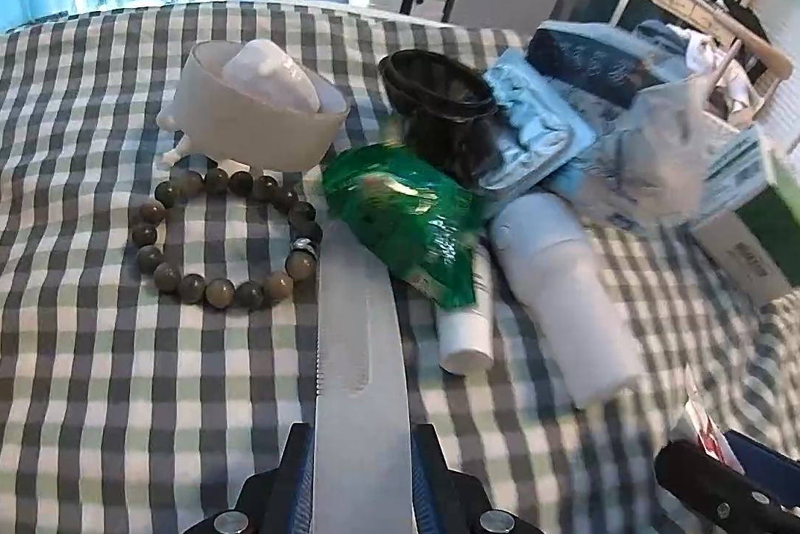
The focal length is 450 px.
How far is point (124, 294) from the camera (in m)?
0.166
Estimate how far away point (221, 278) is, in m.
0.175
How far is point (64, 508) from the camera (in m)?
0.124
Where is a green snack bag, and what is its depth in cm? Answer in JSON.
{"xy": [414, 218], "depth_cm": 16.2}
